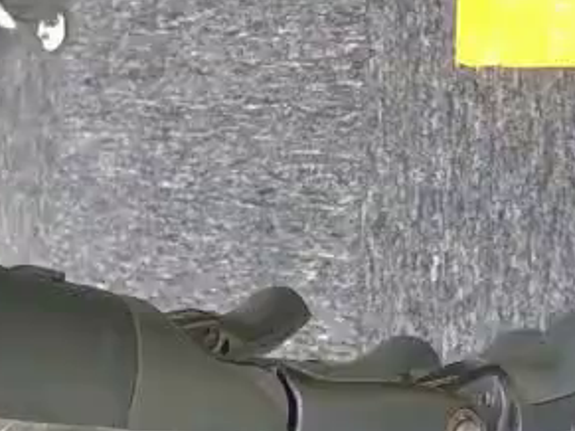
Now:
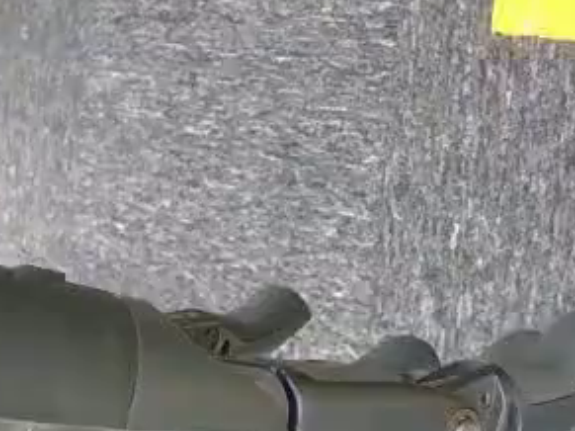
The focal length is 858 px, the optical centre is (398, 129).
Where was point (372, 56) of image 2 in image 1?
[341, 97]
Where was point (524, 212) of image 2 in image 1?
[501, 239]
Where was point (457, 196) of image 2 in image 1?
[434, 229]
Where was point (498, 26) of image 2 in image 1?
[462, 59]
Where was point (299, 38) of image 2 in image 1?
[268, 85]
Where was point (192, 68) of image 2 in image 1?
[164, 122]
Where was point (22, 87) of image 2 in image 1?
out of view
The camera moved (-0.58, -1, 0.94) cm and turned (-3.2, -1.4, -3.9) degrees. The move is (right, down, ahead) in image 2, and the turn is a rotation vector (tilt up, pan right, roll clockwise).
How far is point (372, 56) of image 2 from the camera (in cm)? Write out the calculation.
Match in image 1: (341, 97)
Lens distortion: small
With the camera's turn undone = (341, 97) rotated by (3.2, 1.4, 3.9) degrees = (366, 46)
Parallax in y = 46 - 56 = -10 px
Pixels from centre = 46 - 129 = -83 px
Depth = (focal length * move down - pixels from centre * move ahead) / parallax = (858 * (-1) - (-83) * 0.94) / (-10) = (-858 - (-78.02)) / (-10) = -779.98 / (-10) = 78.0 cm
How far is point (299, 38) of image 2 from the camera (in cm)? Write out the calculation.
Match in image 1: (268, 85)
Lens distortion: small
With the camera's turn undone = (268, 85) rotated by (3.2, 1.4, 3.9) degrees = (294, 29)
Parallax in y = 29 - 38 = -9 px, too small to triangulate
Estimated depth ≈ 82.5 cm
